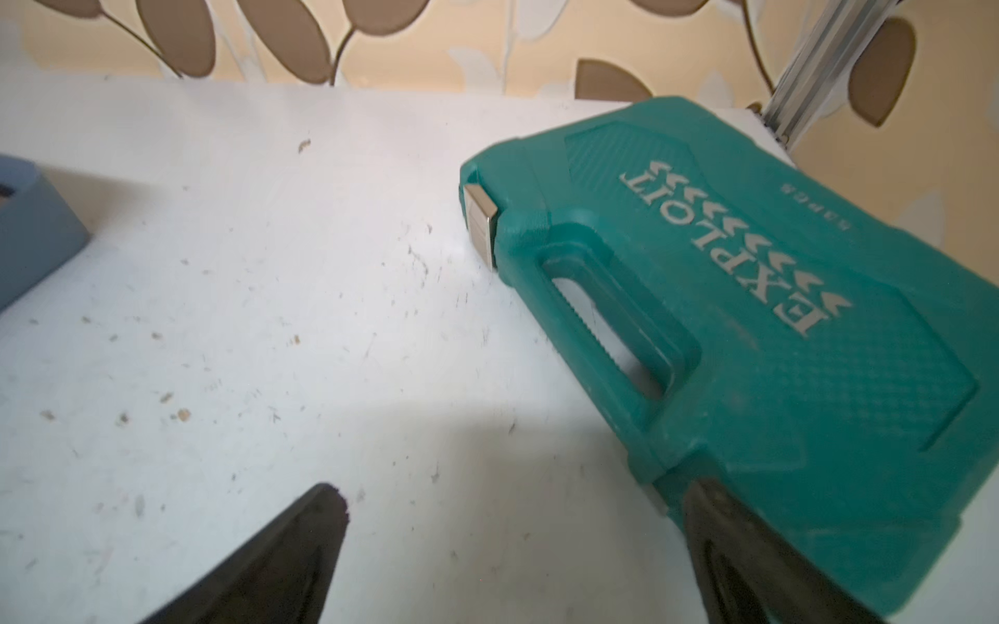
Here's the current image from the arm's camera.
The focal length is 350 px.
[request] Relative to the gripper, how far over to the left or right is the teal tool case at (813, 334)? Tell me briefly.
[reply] Around 0.126 meters right.
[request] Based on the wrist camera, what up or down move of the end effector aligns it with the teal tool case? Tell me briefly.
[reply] 0.013 meters up in the tool frame.
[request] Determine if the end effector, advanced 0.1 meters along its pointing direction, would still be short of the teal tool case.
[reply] No
